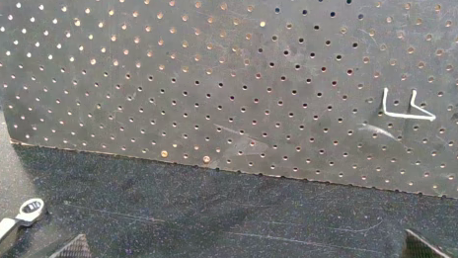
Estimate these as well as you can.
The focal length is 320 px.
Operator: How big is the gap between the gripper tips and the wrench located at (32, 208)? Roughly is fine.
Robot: About 31 cm
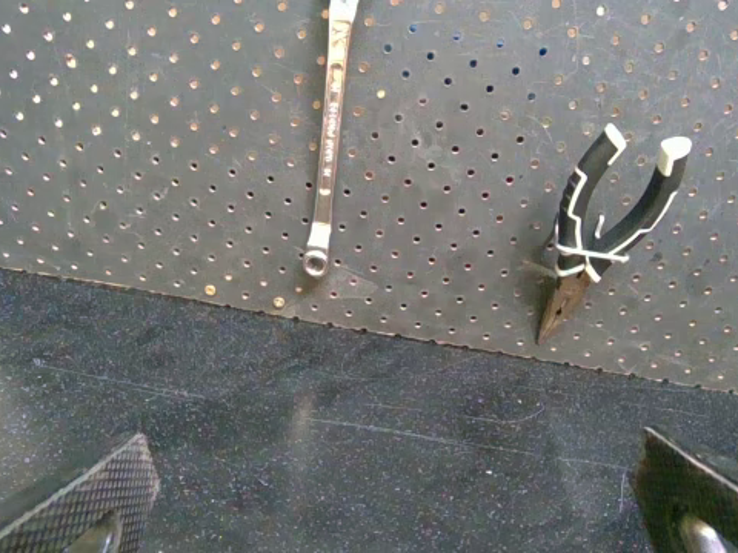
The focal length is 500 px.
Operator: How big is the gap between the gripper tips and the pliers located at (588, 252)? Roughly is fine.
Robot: About 25 cm
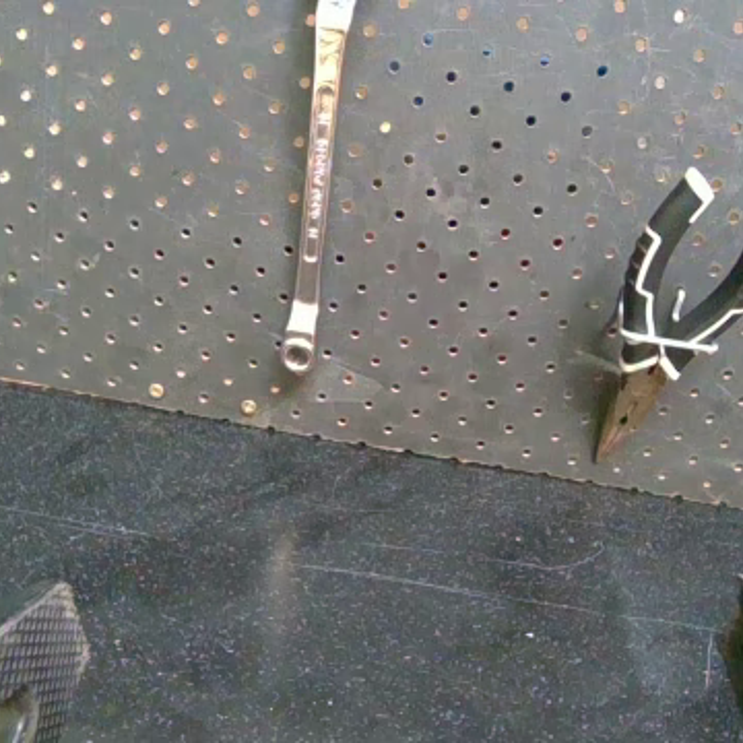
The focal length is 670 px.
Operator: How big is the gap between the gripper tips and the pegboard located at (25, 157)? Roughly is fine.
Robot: About 32 cm
